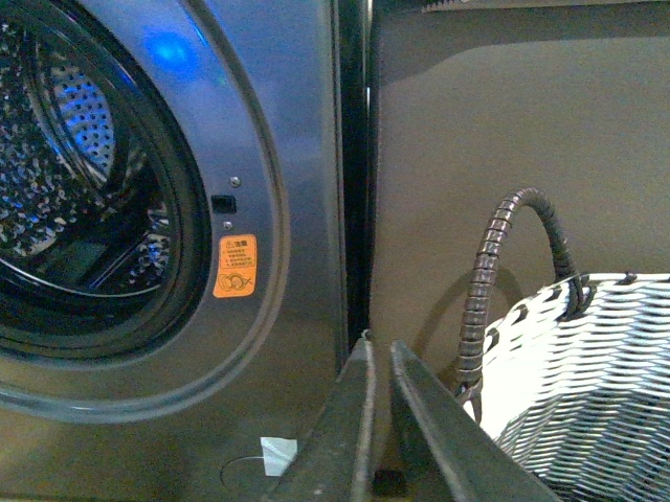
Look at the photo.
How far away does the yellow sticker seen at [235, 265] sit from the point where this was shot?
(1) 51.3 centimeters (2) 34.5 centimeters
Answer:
(2)
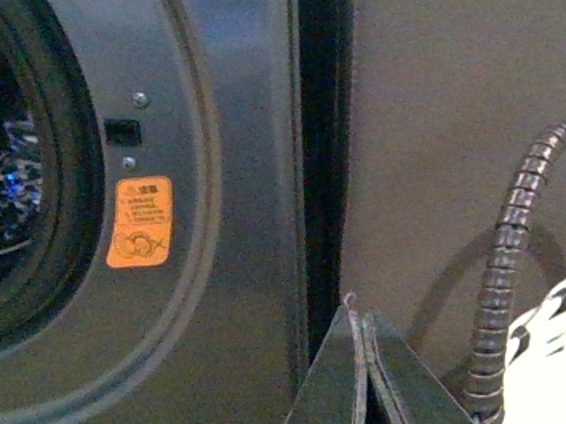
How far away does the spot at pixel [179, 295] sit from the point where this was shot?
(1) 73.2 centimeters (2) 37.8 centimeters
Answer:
(2)
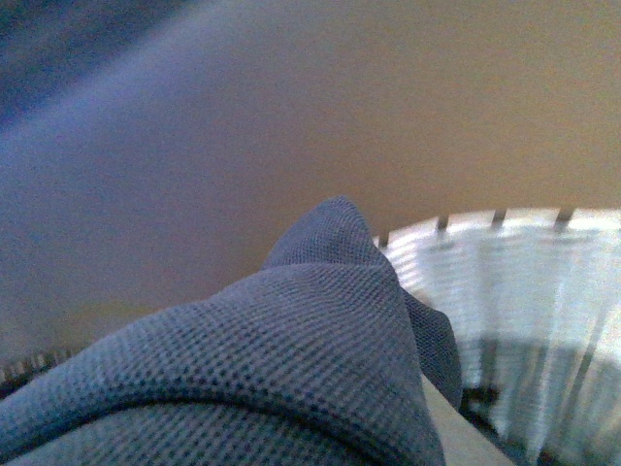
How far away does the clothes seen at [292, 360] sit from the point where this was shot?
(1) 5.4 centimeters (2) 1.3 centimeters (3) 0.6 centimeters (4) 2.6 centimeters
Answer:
(1)
